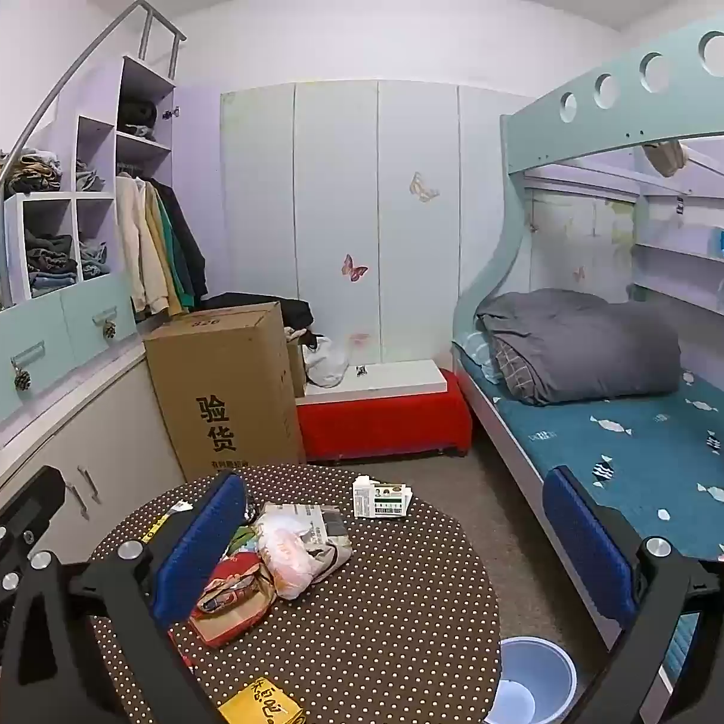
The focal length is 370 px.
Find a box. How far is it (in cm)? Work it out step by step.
Position in the image: (297, 367)
Edge pixels: (293, 341), (301, 396)
Size in pixels = sqrt((301 - 293)^2 + (396 - 341)^2) = 56 px
Actual size: about 24.3 cm
Depth = focal length * actual size / size in pixels = 370 * 24.3 / 56 = 160.6 cm
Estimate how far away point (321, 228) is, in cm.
163.6
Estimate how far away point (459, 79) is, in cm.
141.6
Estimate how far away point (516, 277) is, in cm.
181.4
